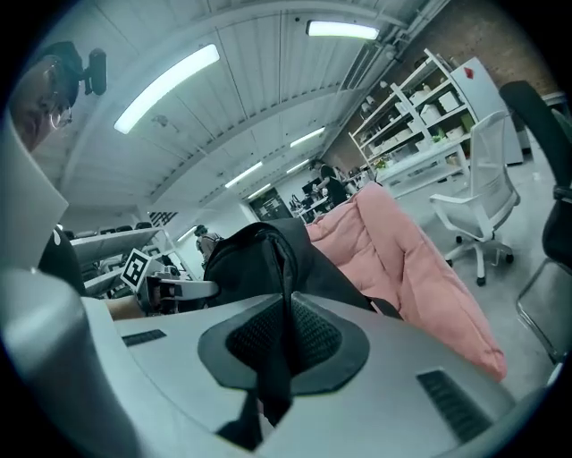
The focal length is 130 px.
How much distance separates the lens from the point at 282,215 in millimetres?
5390

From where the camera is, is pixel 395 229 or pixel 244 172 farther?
pixel 244 172

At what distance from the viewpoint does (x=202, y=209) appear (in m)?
4.461

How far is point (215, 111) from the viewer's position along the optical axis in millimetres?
1615

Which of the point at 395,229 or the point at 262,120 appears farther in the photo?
the point at 262,120

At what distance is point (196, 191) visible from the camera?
353.9 centimetres

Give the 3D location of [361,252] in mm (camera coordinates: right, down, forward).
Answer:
(318, 107, 536)

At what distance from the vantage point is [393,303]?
0.393 m

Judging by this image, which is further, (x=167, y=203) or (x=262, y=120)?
(x=167, y=203)

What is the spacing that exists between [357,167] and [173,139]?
17.629 ft

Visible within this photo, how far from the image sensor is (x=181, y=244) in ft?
14.631

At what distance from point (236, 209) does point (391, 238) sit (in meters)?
5.164

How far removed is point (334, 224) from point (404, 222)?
0.928 feet

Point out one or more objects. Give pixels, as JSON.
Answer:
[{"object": "backpack", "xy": [260, 254]}, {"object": "black strap", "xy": [280, 343]}]

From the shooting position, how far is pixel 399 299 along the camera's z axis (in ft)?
1.265

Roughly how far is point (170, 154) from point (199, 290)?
9.411 feet

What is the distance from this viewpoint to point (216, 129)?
2002mm

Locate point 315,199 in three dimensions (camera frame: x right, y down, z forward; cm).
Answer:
(61.0, -62.8, 295.7)
